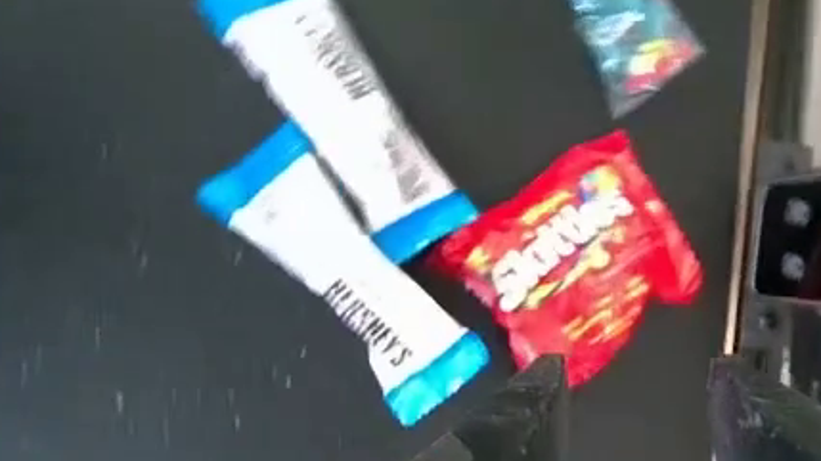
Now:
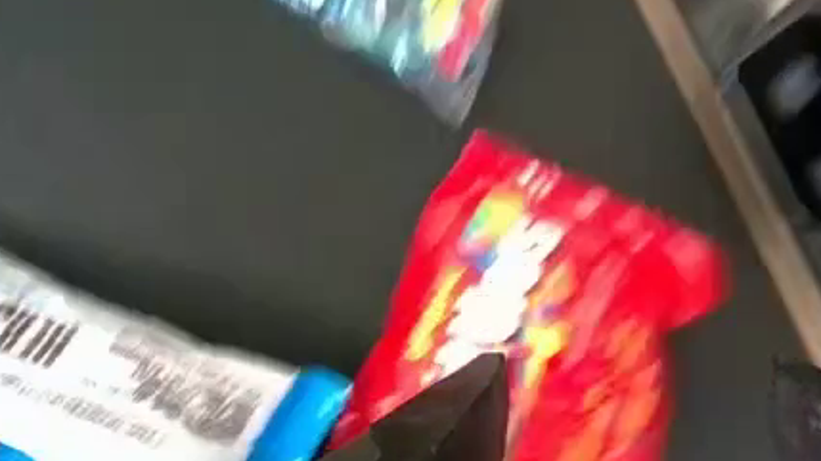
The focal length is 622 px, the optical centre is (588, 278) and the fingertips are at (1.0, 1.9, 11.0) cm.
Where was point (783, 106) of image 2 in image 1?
[786, 219]
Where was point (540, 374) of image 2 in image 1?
[586, 272]
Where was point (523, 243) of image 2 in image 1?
[611, 202]
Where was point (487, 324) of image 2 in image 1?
[572, 229]
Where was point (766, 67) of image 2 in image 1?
[787, 194]
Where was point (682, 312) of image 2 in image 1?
[667, 291]
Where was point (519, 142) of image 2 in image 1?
[636, 151]
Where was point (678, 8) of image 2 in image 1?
[762, 135]
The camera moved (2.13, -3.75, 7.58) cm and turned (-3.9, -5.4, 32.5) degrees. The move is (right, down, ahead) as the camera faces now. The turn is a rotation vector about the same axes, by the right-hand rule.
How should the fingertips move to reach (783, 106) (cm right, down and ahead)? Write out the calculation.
Match in image 1: (786, 219)
Lens distortion: small
Corrected for the turn = (786, 219) rotated by (3.9, 5.4, -32.5) degrees = (774, 57)
Disparity in y = 57 - 106 = -49 px
Pixels from centre = 57 - 278 = -221 px
Depth = (focal length * move down - pixels from centre * move ahead) / disparity = (622 * (-3.75) - (-221) * 7.58) / (-49) = (-2332.5 - (-1675.18)) / (-49) = -657.32 / (-49) = 13.4 cm
Right of the camera = (x - centre x) * depth / focal length = (783 - 588) * 13.4 / 622 = 4.2 cm
Down from the camera = (y - centre y) * depth / focal length = (106 - 278) * 13.4 / 622 = -3.7 cm
Offset = (right, down, depth) - fingertips = (4.2, -3.7, 13.4) - (1.0, 1.9, 11.0) = (3.2, -5.6, 2.4) cm
Is that point where the fingertips would close? no
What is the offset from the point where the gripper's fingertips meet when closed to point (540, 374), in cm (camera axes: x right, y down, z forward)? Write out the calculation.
Match in image 1: (586, 272)
Lens distortion: small
Corrected for the turn = (586, 272) rotated by (3.9, 5.4, -32.5) degrees = (627, 217)
Disparity in y = 217 - 374 = -157 px
Pixels from centre = 217 - 278 = -61 px
Depth = (focal length * move down - pixels from centre * move ahead) / disparity = (622 * (-3.75) - (-61) * 7.58) / (-157) = (-2332.5 - (-462.38)) / (-157) = -1870.12 / (-157) = 11.9 cm
Right of the camera = (x - centre x) * depth / focal length = (540 - 588) * 11.9 / 622 = -0.9 cm
Down from the camera = (y - centre y) * depth / focal length = (374 - 278) * 11.9 / 622 = 1.8 cm
Offset = (right, down, depth) - fingertips = (-0.9, 1.8, 11.9) - (1.0, 1.9, 11.0) = (-1.9, -0.1, 0.9) cm
Is that point where the fingertips would close? maybe
